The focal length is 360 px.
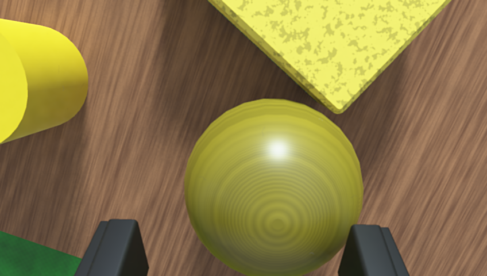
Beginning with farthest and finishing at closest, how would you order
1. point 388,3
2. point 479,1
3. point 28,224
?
point 28,224 > point 479,1 > point 388,3

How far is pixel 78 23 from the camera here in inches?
6.49

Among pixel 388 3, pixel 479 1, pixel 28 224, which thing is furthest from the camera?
pixel 28 224

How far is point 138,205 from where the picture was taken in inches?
7.16

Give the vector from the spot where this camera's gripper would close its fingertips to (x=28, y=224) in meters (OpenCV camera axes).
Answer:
(-0.110, 0.009, 0.067)

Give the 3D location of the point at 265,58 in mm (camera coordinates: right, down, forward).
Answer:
(10, -36, 166)

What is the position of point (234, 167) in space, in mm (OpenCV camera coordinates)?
(-3, 9, 113)

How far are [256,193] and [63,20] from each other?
0.123 metres

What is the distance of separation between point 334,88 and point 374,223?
0.282 feet

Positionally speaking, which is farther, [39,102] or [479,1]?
[479,1]

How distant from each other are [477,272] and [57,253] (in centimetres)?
21.4

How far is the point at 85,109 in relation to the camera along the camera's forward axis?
17.3 cm

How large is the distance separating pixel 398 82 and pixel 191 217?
0.363ft

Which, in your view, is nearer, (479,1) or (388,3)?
(388,3)

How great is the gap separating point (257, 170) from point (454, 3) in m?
0.122

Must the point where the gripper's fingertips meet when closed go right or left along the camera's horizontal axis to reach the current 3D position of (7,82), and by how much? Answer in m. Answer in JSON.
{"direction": "left", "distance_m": 0.080}

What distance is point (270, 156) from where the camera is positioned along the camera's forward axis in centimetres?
11.1

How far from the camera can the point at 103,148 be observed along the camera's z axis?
0.579 ft

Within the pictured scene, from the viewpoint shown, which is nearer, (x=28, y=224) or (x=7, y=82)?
(x=7, y=82)

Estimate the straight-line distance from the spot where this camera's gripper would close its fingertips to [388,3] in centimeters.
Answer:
9.4

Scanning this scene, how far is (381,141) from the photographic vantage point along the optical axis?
0.172 metres

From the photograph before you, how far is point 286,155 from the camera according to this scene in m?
0.111

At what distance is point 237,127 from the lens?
0.395 feet

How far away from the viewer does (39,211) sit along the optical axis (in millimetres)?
184

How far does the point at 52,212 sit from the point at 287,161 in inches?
5.33

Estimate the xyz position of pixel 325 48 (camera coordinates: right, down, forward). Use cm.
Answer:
(2.8, -3.1, 12.5)
